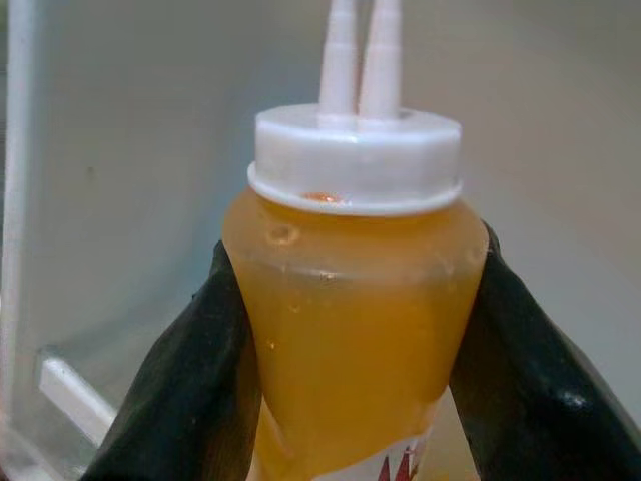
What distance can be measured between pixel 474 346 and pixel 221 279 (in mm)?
45

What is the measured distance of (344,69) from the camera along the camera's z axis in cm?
7.3

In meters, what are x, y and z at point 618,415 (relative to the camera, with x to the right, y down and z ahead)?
(0.042, 0.025, 0.055)

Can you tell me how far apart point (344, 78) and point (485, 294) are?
0.044 meters

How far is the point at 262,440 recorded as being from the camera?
0.080 meters

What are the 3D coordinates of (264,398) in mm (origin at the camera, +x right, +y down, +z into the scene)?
(-10, 30, 74)

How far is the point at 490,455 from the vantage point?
0.066 m

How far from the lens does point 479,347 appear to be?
66 mm

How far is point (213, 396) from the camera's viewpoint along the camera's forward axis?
0.187ft

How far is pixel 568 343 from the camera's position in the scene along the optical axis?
0.061m

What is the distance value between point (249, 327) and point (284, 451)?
30 mm

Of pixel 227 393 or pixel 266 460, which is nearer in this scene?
pixel 227 393

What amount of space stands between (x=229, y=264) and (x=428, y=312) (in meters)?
0.034

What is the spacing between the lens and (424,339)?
0.210 ft

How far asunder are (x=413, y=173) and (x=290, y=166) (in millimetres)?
19

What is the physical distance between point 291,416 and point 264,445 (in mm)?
14

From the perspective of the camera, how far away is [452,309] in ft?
0.210

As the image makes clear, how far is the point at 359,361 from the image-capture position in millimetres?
63

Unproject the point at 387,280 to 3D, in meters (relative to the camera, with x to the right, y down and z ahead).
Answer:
(0.010, 0.006, 0.057)
